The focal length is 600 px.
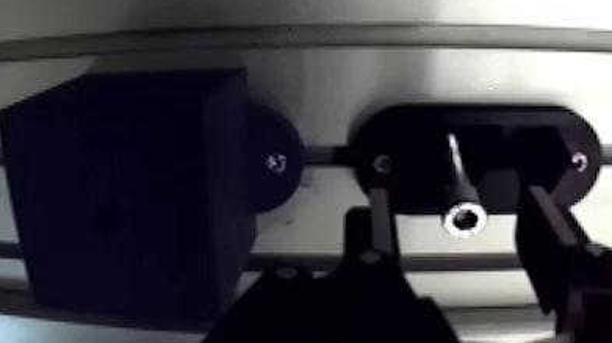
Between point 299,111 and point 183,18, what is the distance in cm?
6.1

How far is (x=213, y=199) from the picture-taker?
0.626 ft

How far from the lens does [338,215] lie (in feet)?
0.845

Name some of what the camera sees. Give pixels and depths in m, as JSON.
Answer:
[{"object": "slim shiny metal bolt", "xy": [459, 185], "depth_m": 0.203}]

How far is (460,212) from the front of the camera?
0.198 m

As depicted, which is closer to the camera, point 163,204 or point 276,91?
point 163,204

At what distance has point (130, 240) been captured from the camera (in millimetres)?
193

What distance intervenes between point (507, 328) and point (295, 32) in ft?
0.536

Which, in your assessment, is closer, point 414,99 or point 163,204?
point 163,204

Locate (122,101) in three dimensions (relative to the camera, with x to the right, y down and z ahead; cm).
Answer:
(-6.1, -2.3, 19.2)

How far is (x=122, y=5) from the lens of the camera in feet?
0.777

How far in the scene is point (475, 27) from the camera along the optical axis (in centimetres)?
23.4

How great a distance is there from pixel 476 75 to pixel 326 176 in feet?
0.245

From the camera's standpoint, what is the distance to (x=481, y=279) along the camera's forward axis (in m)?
0.262

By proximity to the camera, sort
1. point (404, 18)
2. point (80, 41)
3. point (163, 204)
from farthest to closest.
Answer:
1. point (80, 41)
2. point (404, 18)
3. point (163, 204)

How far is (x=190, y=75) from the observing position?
0.756 feet

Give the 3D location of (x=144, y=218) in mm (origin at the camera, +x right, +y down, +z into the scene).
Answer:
(-52, 15, 190)

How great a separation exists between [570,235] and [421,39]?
12.1cm
